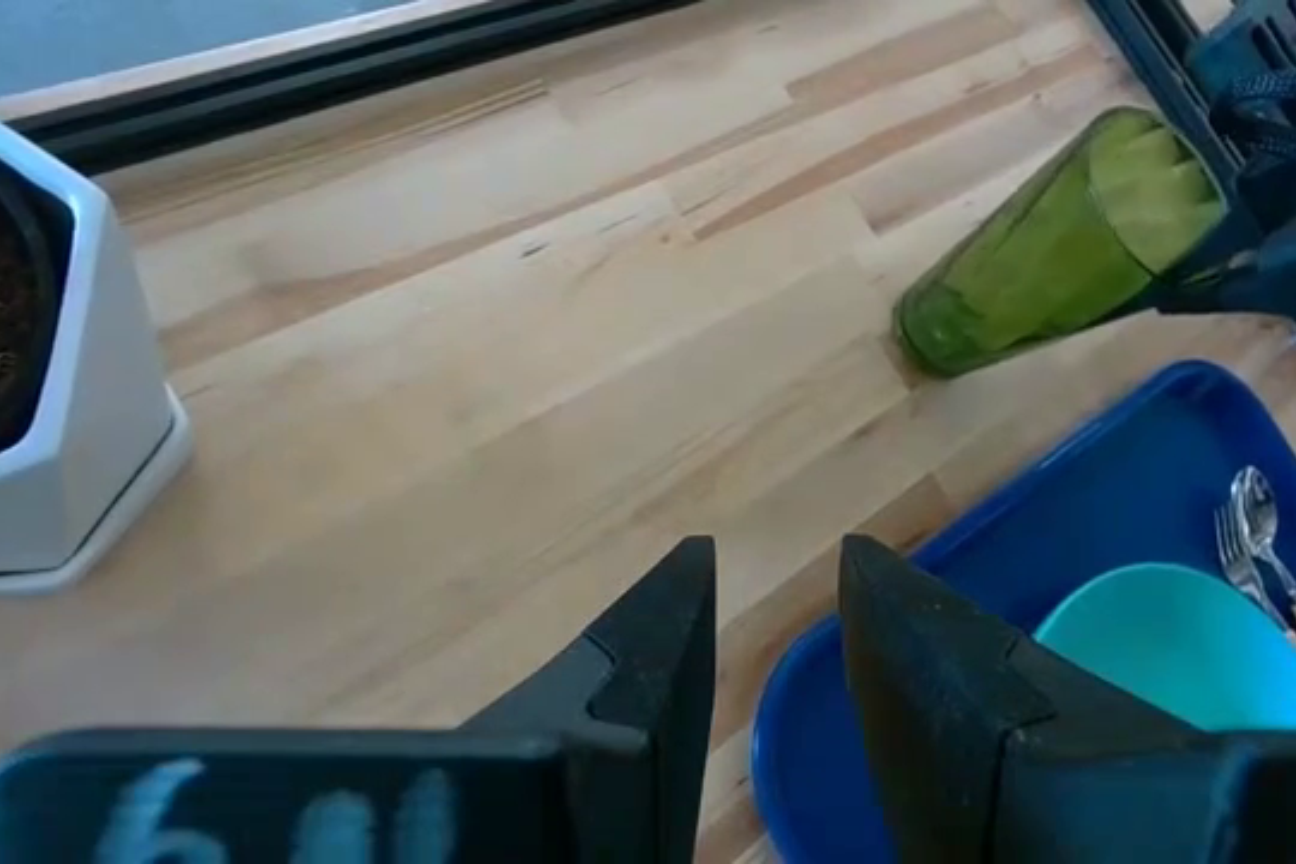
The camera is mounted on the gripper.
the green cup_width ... 72 millimetres
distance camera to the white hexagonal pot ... 195 millimetres
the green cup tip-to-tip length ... 172 millimetres
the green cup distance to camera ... 350 millimetres
